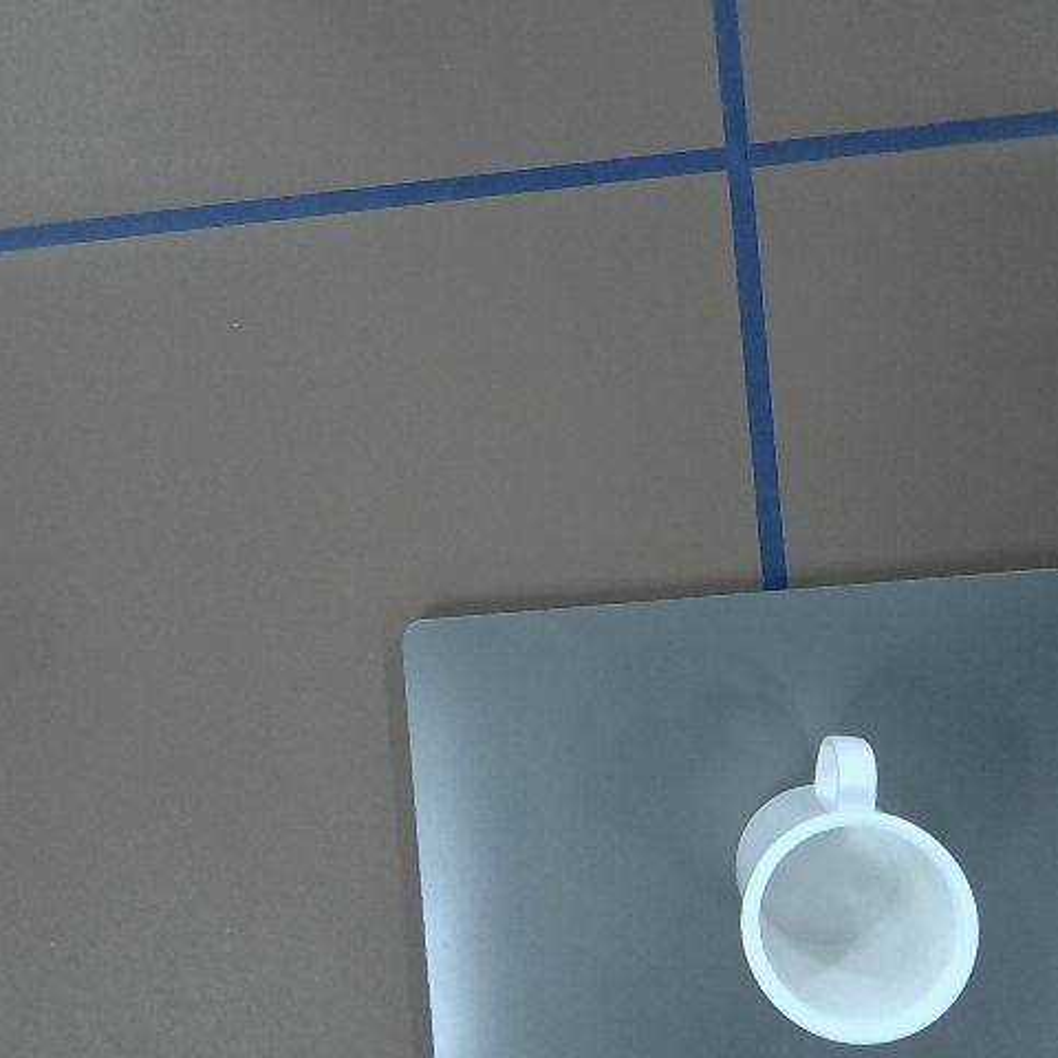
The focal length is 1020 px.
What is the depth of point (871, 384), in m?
0.420
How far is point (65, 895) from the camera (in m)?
0.447
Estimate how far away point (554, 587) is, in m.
0.432
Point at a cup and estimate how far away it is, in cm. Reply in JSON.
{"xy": [858, 940], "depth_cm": 39.2}
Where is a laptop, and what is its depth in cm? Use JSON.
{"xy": [574, 880], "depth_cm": 42.1}
